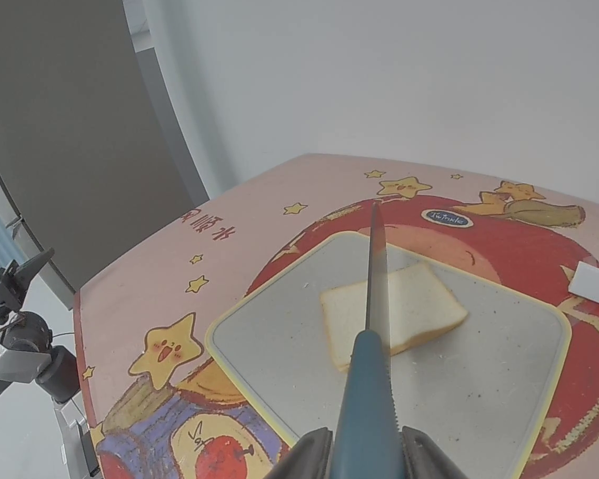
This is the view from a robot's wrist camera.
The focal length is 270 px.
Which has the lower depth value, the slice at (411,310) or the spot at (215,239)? slice at (411,310)
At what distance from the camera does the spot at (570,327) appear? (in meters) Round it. 0.13
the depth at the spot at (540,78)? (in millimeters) 253
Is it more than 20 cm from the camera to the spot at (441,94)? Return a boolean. True
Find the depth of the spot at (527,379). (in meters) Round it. 0.12
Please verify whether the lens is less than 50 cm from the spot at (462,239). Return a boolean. True
